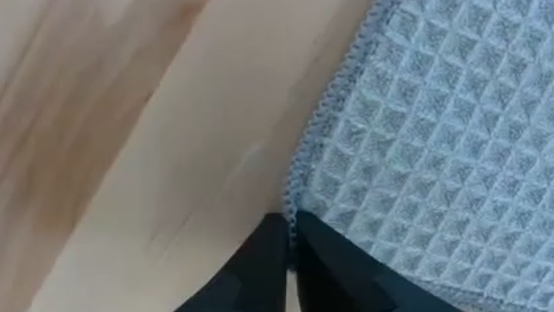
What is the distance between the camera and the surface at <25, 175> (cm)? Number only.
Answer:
9.2
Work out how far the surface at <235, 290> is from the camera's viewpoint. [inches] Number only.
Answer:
2.6
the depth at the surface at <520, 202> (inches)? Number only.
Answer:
4.5
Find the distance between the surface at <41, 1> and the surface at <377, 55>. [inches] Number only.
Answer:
2.8
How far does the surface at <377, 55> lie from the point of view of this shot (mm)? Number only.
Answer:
95
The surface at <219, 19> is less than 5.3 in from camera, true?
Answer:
Yes.
